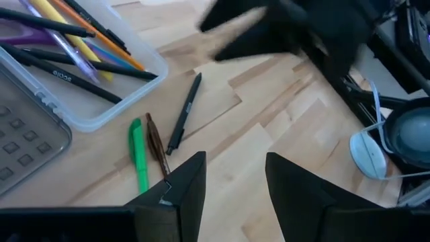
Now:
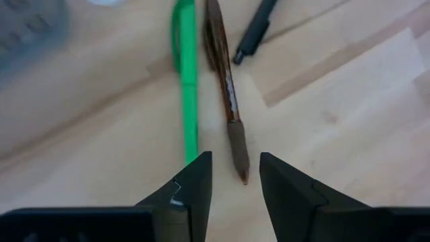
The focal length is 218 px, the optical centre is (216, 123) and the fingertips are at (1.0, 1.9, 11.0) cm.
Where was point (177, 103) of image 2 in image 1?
[135, 183]
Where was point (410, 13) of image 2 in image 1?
[258, 115]
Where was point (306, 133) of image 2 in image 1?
[216, 189]
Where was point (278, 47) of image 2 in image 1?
[191, 142]
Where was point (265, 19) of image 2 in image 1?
[181, 128]
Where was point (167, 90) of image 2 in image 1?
[128, 176]
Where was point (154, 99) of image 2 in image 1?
[119, 182]
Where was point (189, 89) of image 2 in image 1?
[142, 173]
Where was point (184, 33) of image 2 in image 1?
[137, 141]
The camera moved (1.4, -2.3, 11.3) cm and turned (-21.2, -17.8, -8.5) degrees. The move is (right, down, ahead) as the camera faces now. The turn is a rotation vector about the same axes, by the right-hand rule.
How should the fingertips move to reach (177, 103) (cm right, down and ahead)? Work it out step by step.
Same point in image 1: (135, 183)
Lens distortion: small
With the camera's turn undone = (135, 183) rotated by (21.2, 17.8, 8.5) degrees = (206, 93)
Disparity in x = 206 − 177 = 29 px
Pixels from centre = 206 − 216 = -10 px
Depth = (focal length × move right − pixels from centre × move ahead) ÷ disparity = (218 × 1.4 − (-10) × 11.3) ÷ 29 = (305.2 − (-113)) ÷ 29 = 418.2 ÷ 29 = 14.4 cm
Right of the camera = (x − centre x) × depth ÷ focal length = (177 − 216) × 14.4 ÷ 218 = -2.6 cm
Down from the camera = (y − centre y) × depth ÷ focal length = (103 − 123) × 14.4 ÷ 218 = -1.3 cm
Offset = (right, down, depth) − fingertips = (-2.6, -1.3, 14.4) − (1.0, 1.9, 11.0) = (-3.6, -3.2, 3.4) cm
Between the fingers? no
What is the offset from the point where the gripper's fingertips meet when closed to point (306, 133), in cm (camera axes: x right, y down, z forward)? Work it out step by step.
Same point in image 1: (216, 189)
Lens distortion: small
With the camera's turn undone = (216, 189) rotated by (21.2, 17.8, 8.5) degrees = (281, 112)
Disparity in x = 281 − 306 = -25 px
Pixels from centre = 281 − 216 = 65 px
Depth = (focal length × move right − pixels from centre × move ahead) ÷ disparity = (218 × 1.4 − 65 × 11.3) ÷ (-25) = (305.2 − 734.5) ÷ (-25) = -429.3 ÷ (-25) = 17.2 cm
Right of the camera = (x − centre x) × depth ÷ focal length = (306 − 216) × 17.2 ÷ 218 = 7.1 cm
Down from the camera = (y − centre y) × depth ÷ focal length = (133 − 123) × 17.2 ÷ 218 = 0.8 cm
Offset = (right, down, depth) − fingertips = (7.1, 0.8, 17.2) − (1.0, 1.9, 11.0) = (6.1, -1.1, 6.2) cm
Between the fingers? no
